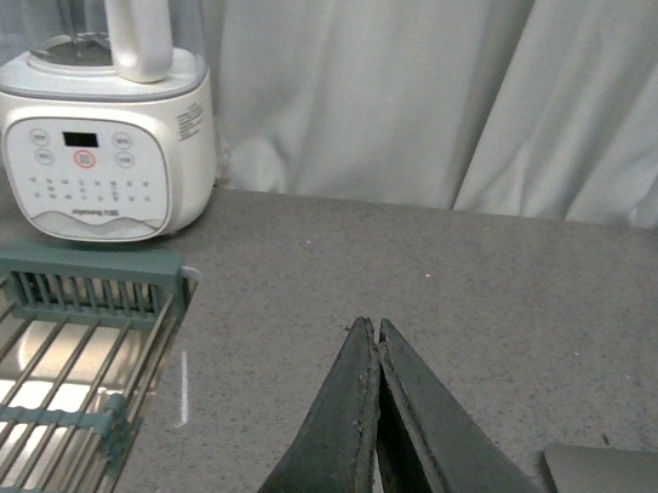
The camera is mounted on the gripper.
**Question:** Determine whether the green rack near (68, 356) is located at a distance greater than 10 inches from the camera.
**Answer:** Yes.

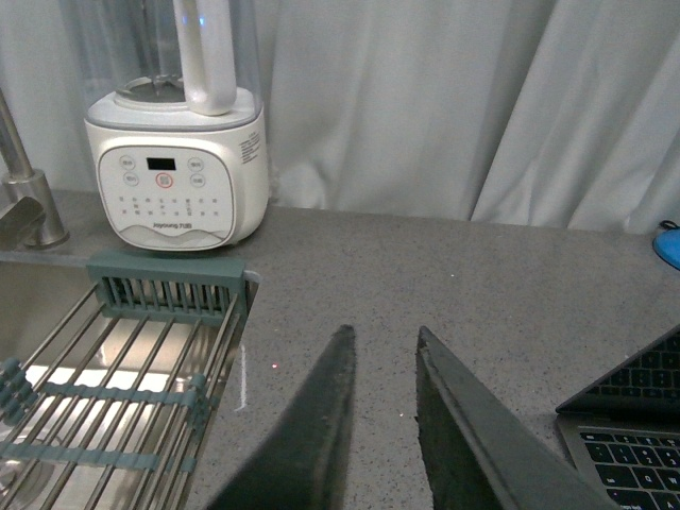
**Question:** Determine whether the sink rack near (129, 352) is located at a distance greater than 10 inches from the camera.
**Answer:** Yes.

